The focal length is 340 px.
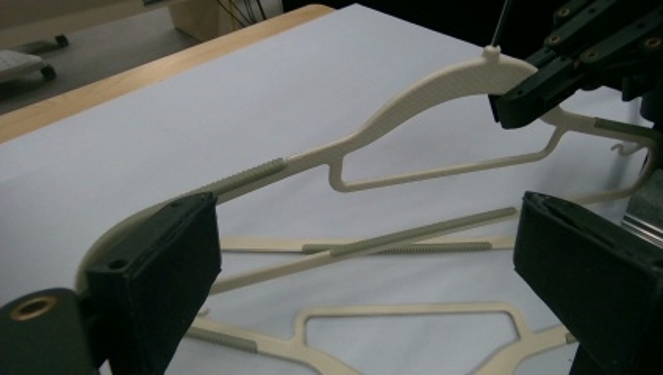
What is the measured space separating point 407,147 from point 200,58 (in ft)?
1.158

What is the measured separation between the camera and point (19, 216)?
0.279 m

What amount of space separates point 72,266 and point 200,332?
0.388ft

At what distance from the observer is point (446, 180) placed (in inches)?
12.78

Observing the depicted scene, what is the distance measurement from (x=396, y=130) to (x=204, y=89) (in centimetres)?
24.0

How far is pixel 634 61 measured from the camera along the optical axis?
15.8cm

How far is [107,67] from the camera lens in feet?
5.266

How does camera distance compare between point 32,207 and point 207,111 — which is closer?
point 32,207

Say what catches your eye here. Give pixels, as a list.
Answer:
- raised hanger [374,124]

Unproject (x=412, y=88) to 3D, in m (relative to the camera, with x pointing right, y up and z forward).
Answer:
(0.038, 0.048, 0.162)

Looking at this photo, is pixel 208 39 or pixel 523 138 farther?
pixel 208 39

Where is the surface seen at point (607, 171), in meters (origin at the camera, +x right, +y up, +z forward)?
(0.277, 0.017, 0.338)

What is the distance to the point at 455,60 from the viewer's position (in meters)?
0.490

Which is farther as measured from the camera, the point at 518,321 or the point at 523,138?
the point at 523,138

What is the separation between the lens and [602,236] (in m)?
0.068

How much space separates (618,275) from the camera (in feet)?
0.205

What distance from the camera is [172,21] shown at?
1.910m

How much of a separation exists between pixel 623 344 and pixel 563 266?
0.059 feet
